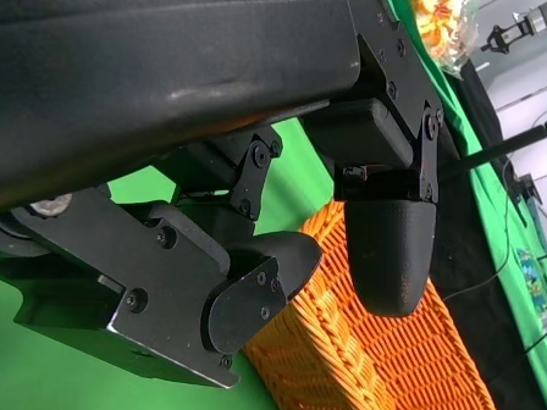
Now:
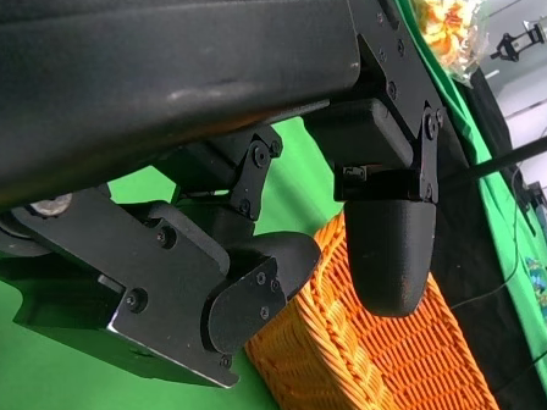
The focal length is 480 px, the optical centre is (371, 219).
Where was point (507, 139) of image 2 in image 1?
[497, 130]
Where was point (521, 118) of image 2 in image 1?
[513, 110]
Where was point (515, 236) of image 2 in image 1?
[507, 227]
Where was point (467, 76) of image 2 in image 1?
[457, 68]
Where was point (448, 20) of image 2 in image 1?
[438, 11]
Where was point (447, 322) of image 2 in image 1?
[438, 311]
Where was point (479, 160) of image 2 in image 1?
[469, 151]
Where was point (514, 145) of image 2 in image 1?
[505, 136]
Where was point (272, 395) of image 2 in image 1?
[265, 384]
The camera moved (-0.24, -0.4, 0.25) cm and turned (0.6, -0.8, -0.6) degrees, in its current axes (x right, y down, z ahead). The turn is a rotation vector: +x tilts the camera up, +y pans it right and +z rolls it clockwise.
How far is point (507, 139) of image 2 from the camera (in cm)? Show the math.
In image 1: (497, 130)
Lens distortion: small
Without the rotation = (497, 130) rotated by (-0.6, 0.8, 0.6) degrees = (505, 136)
Disparity in y = 136 - 139 = -3 px, too small to triangulate
Depth by eye ≈ 121.3 cm
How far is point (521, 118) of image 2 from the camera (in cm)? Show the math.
In image 1: (513, 110)
Lens distortion: small
Without the rotation = (513, 110) rotated by (-0.6, 0.8, 0.6) degrees = (521, 116)
Disparity in y = 116 - 118 = -2 px, too small to triangulate
Depth by eye ≈ 162.3 cm
